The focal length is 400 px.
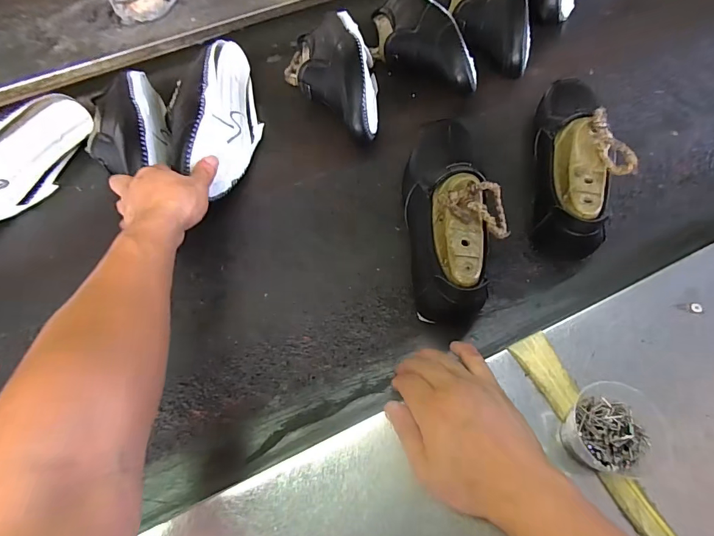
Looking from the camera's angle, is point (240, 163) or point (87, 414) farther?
point (240, 163)

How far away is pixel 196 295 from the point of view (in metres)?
0.451

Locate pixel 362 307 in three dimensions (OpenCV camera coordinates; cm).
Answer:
(0.6, 4.3, 43.1)

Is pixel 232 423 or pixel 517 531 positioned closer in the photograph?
pixel 517 531

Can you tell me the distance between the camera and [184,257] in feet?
1.588

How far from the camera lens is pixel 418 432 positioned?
301 mm

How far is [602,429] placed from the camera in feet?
0.976

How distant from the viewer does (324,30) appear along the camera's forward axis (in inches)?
24.28

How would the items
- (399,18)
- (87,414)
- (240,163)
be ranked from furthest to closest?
(399,18) > (240,163) > (87,414)

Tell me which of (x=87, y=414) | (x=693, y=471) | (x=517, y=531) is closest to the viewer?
(x=87, y=414)

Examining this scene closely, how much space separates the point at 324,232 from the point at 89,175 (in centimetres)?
36.8

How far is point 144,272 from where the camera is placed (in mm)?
316

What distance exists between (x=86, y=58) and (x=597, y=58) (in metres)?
0.821

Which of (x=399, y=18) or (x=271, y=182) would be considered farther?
(x=399, y=18)

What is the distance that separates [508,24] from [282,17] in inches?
16.10

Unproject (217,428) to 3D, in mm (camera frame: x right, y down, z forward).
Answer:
(-133, 154, 380)

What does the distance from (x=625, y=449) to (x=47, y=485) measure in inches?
14.49

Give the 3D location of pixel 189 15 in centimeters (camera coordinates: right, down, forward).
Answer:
(-28.8, -43.5, 68.4)

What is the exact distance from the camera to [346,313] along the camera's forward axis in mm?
429

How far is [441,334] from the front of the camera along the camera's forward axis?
40.6 centimetres

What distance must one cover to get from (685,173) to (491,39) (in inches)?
12.57

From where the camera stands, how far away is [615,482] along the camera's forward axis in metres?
0.304

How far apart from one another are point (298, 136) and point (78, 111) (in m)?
0.314
